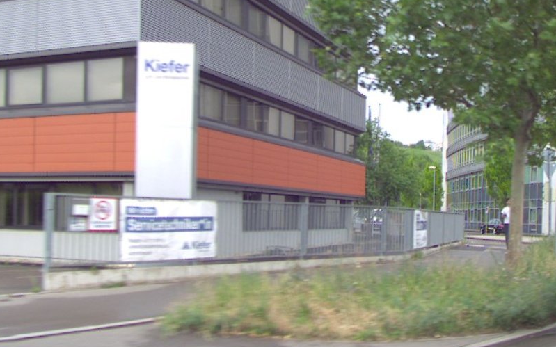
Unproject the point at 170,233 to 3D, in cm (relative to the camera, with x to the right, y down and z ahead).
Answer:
(-215, 117, 1376)

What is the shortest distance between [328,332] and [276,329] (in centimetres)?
66

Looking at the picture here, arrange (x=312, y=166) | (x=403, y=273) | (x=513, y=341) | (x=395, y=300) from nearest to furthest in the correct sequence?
(x=513, y=341), (x=395, y=300), (x=403, y=273), (x=312, y=166)

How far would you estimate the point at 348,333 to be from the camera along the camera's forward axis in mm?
8530

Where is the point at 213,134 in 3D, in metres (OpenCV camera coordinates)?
(-2.38, -1.38, 26.11)

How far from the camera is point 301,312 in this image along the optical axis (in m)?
9.00

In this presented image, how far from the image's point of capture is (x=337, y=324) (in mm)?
8879

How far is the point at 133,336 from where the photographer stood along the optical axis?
8109mm

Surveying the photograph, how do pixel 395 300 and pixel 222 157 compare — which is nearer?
pixel 395 300

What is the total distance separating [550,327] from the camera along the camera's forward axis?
384 inches

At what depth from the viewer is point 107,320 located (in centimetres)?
890

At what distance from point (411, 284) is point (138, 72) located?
724cm

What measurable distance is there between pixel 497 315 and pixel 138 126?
331 inches

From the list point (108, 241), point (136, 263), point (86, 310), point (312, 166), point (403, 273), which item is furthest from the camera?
point (312, 166)

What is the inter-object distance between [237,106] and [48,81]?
25.6ft

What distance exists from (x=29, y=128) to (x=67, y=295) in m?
14.1

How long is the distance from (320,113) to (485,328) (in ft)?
89.4

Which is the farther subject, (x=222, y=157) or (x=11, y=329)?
(x=222, y=157)

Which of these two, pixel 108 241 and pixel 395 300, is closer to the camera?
pixel 395 300

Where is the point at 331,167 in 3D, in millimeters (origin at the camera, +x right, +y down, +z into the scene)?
(2895, -297, 37176)

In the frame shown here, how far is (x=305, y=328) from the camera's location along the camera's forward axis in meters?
8.52

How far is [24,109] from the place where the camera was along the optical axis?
945 inches

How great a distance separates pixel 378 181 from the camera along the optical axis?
44980 mm
